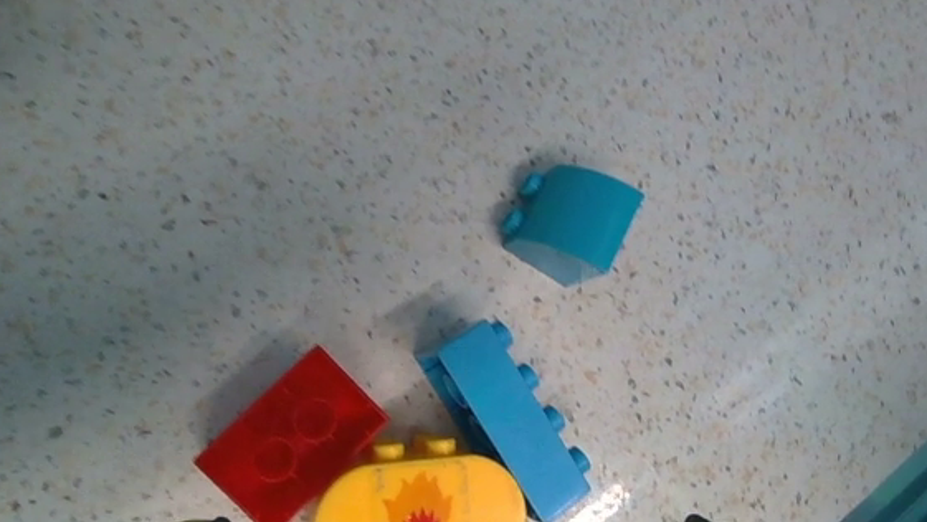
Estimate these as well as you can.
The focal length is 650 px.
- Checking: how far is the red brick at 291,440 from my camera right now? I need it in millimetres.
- 187 millimetres
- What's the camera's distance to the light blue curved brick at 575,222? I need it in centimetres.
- 21.2 centimetres
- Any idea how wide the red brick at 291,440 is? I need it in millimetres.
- 32 millimetres
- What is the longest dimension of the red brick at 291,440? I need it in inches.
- 1.9 inches
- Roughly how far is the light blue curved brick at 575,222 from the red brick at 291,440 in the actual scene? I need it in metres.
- 0.113 metres
